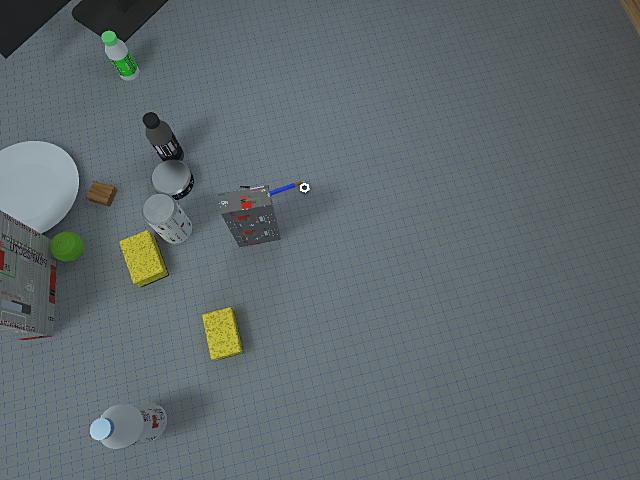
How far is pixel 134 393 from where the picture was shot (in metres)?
0.908

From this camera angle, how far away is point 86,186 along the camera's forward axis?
1.041 meters

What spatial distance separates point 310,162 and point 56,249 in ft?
1.792

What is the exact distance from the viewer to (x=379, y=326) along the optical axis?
94.6 centimetres

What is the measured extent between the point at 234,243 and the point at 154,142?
0.846 ft

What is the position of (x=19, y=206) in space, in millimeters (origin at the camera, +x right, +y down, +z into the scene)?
(-643, -72, 1023)

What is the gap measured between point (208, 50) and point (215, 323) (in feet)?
2.182

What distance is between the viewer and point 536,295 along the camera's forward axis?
965 millimetres

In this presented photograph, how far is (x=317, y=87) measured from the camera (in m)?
1.119

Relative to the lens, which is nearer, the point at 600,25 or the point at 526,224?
the point at 526,224

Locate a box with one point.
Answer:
[250, 215]

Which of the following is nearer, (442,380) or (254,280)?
(442,380)

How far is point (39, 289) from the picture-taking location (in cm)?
91.2

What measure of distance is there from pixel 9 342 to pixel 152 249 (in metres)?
0.330

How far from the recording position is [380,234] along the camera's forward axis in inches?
39.61

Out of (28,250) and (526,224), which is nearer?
(28,250)

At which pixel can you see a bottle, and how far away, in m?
(120, 56), 1.051 m

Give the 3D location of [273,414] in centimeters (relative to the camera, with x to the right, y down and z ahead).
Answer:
(-8.7, 32.7, 89.6)

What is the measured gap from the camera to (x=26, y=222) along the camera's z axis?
100.9 cm
